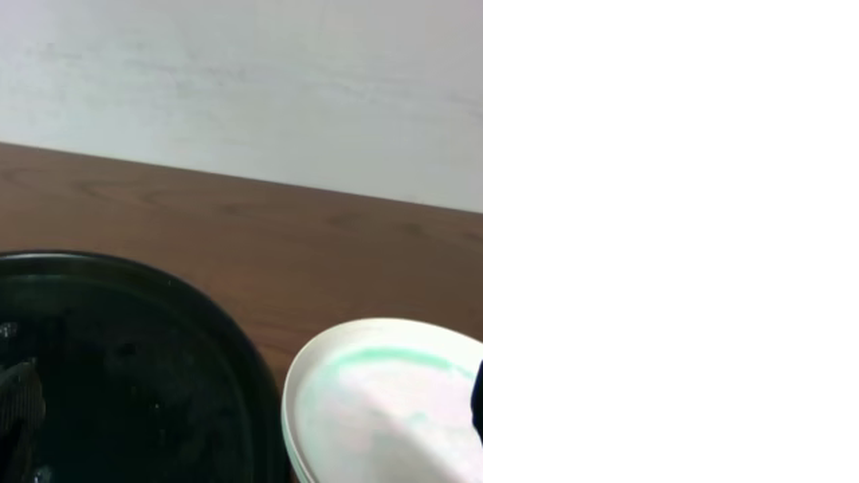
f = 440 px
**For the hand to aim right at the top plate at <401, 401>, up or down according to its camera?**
Down

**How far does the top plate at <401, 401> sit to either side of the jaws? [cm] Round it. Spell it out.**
Right ten centimetres

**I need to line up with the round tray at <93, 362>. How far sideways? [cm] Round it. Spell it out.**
Left eleven centimetres

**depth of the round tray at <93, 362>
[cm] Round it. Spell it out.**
Thirty-one centimetres

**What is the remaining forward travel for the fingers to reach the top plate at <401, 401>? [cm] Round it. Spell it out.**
Fifteen centimetres

